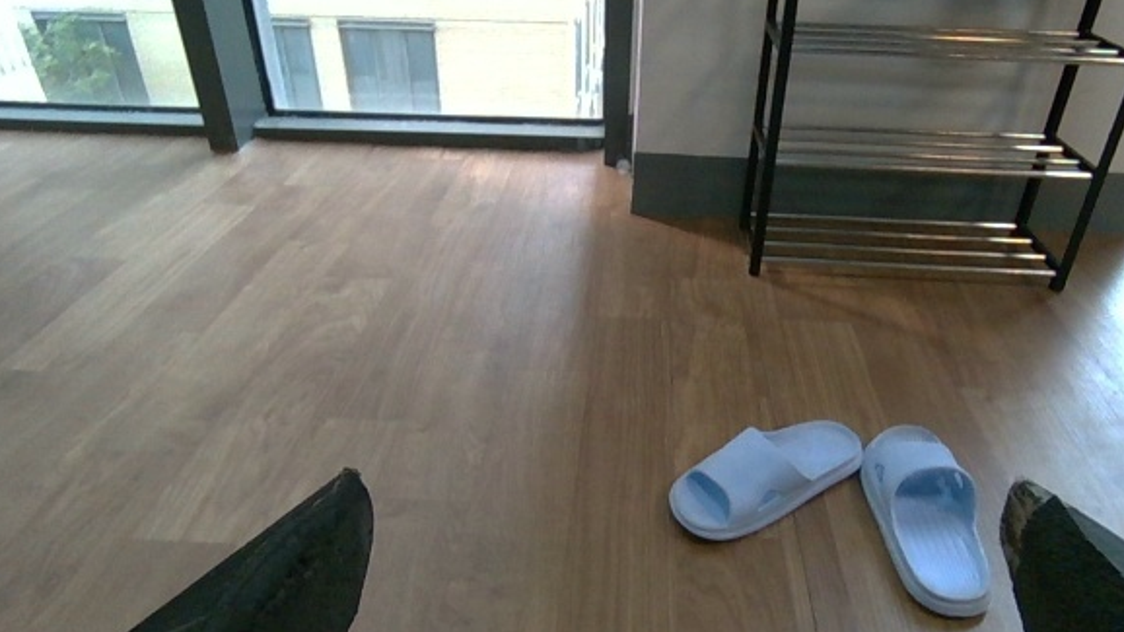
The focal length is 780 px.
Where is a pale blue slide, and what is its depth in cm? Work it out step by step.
Location: (763, 471)
Endpoints: (740, 435), (788, 513)
Size in the image = sqrt((788 - 740)^2 + (513 - 435)^2) = 92 px
Physical size: about 9.4 cm
Distance = focal length * physical size / size in the image = 780 * 9.4 / 92 = 79.7 cm
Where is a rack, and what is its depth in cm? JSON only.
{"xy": [1002, 247], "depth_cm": 132.0}
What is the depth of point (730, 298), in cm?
115.7
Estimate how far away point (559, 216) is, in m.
1.410
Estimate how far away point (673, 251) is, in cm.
128.7
